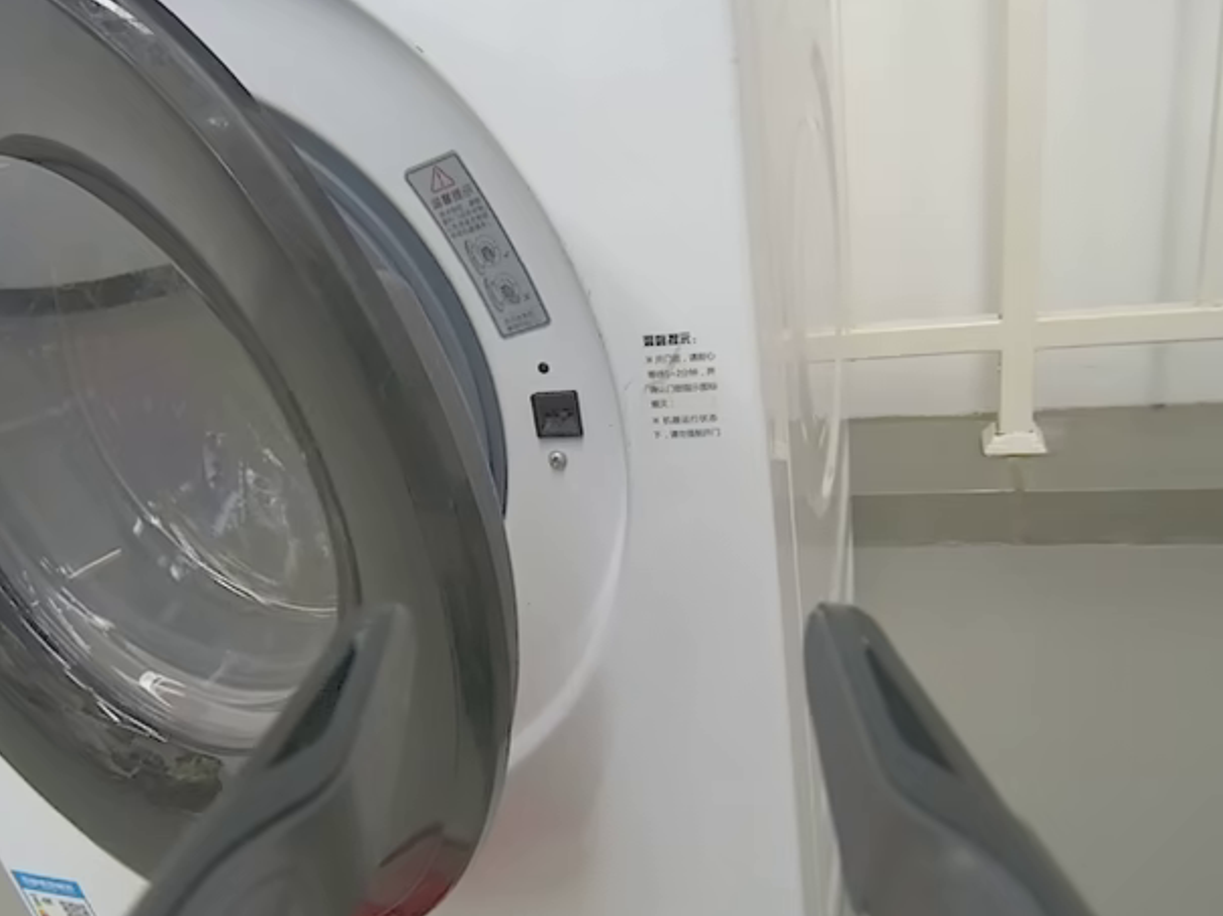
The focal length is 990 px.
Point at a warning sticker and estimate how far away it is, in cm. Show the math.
Location: (439, 182)
Edge pixels: (430, 162), (532, 330)
Size in the image = √((532 - 430)² + (330 - 162)²) = 197 px
Real size ≈ 8.1 cm
Distance from the camera = focal length · real size / size in the image = 990 · 8.1 / 197 = 40.7 cm
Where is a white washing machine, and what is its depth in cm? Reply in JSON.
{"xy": [249, 176], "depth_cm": 29.1}
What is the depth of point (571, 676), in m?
0.487
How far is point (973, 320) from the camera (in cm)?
113.7
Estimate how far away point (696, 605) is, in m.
0.439
